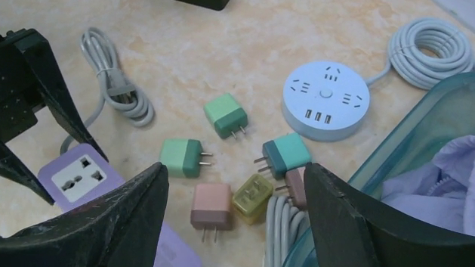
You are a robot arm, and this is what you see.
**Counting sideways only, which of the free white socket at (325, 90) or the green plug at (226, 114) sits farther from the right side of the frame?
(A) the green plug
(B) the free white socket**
(A) the green plug

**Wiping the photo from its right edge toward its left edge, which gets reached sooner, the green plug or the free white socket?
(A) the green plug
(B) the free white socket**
(B) the free white socket

